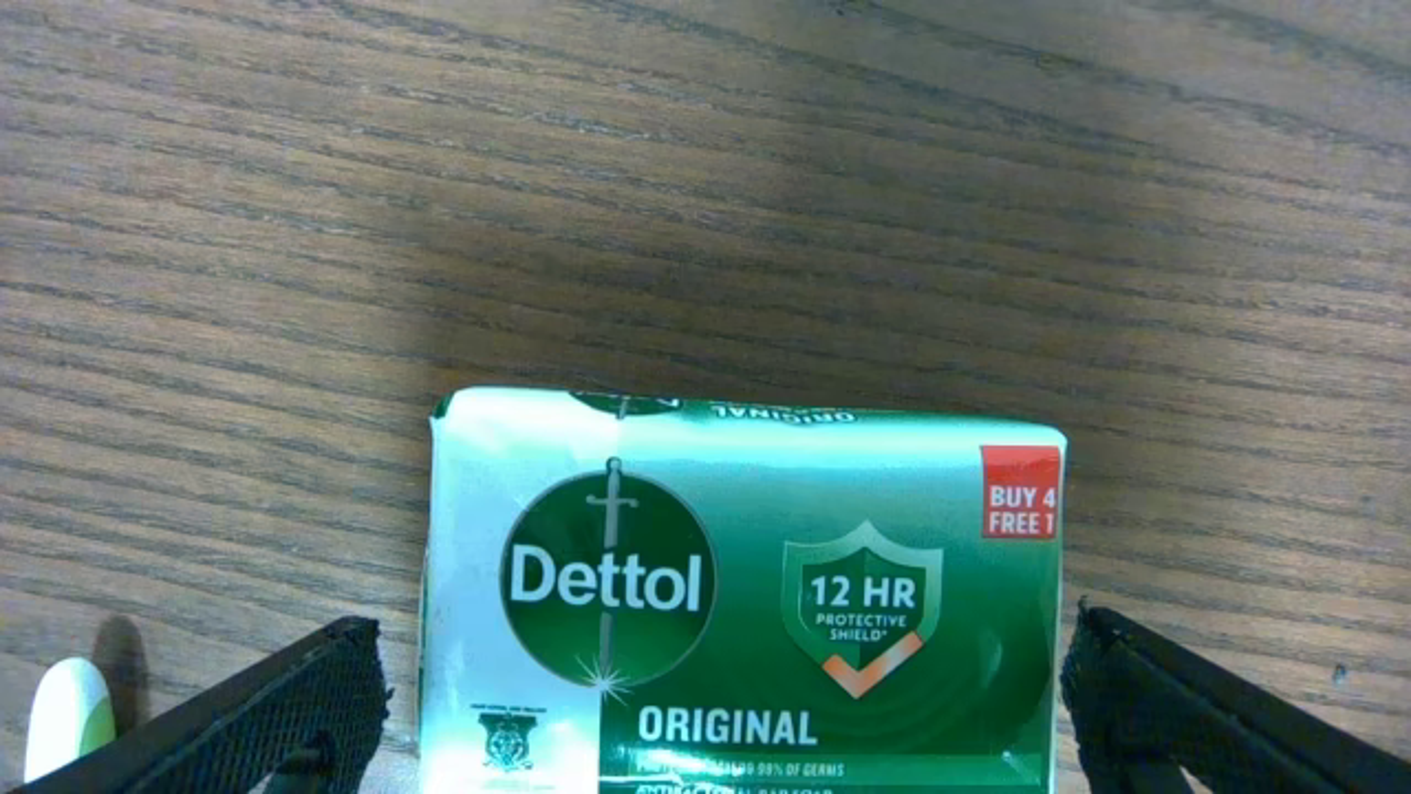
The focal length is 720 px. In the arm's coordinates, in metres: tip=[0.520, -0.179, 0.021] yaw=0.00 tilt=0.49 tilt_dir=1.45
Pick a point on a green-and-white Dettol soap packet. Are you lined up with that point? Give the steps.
Green-and-white Dettol soap packet: at (741, 596)
Spot straight below the gripper: (703, 651)
Error right in the picture ≈ 0.005 m
Error up in the picture ≈ 0.009 m
Picture right, in the arm's axes = (cos(yaw), sin(yaw)) = (cos(0.00), sin(0.00)) = (1.000, 0.000)
Picture up, in the arm's axes = (-sin(yaw), cos(yaw)) = (0.000, 1.000)
Move = error right × picture right + error up × picture up = 0.005 × (1.000, 0.000) + 0.009 × (0.000, 1.000) = (0.005, 0.009) m
Target = tip + move = (0.520, -0.179) + (0.005, 0.009) = (0.525, -0.170) m
Distance to move = √(0.005² + 0.009²) = 0.010 m
Lined up (within 0.02 m)? 0.010 < 0.02, so yes
